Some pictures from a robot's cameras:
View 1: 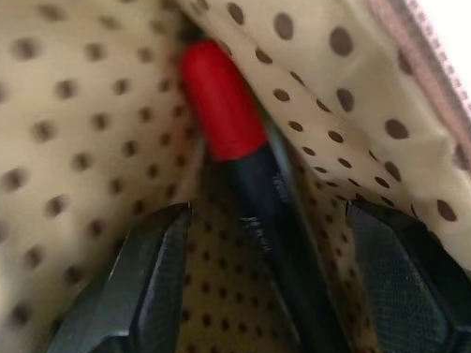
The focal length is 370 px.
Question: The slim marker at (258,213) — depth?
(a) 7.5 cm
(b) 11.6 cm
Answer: b

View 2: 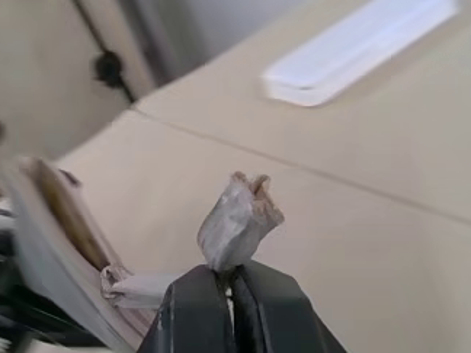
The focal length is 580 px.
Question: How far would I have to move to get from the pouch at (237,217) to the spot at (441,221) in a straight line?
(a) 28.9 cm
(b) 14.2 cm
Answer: a

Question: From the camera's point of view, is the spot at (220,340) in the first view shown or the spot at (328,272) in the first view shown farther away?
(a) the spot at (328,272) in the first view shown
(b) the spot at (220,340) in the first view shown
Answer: a

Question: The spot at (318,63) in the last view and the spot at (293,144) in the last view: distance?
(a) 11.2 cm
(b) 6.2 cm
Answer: a

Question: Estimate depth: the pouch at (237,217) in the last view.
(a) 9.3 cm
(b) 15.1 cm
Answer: a

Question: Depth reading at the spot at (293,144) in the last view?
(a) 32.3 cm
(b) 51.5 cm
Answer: b

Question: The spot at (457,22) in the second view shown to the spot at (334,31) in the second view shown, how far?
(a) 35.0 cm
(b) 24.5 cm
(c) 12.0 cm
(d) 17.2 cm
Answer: c

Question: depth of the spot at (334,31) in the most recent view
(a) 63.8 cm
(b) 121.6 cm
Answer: a

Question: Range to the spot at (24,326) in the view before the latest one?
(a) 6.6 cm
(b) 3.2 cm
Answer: a

